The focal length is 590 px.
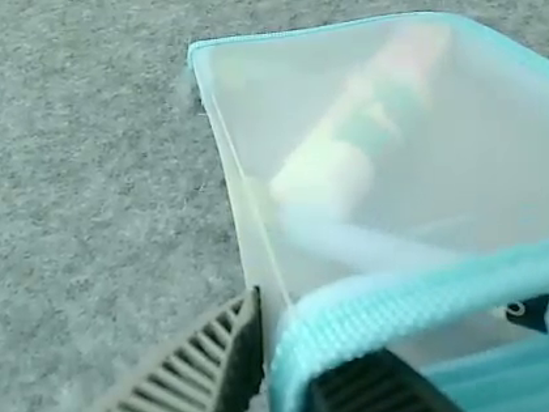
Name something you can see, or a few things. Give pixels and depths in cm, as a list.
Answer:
- pouch (499,152): 19.6 cm
- pastel stick (356,131): 20.9 cm

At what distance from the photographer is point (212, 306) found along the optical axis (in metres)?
0.195

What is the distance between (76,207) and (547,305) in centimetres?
17.0

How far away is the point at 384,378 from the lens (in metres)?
0.098

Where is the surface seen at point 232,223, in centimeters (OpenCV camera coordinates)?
(-1.5, 0.6, 21.1)

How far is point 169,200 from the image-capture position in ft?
0.733

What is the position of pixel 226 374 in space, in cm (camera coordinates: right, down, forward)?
(-0.8, 2.9, 10.1)

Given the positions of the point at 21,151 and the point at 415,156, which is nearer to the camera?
the point at 415,156

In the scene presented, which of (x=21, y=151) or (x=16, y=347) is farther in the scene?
(x=21, y=151)

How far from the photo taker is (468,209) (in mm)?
186

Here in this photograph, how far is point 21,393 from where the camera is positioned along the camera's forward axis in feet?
0.630

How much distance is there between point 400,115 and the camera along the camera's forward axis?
0.693ft

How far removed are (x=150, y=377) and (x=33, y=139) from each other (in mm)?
179

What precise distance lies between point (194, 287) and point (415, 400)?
0.395 ft

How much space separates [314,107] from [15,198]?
0.120 meters

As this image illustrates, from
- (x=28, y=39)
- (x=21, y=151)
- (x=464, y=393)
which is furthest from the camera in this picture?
(x=28, y=39)

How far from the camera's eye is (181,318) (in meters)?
0.196

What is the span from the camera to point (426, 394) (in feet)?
0.304
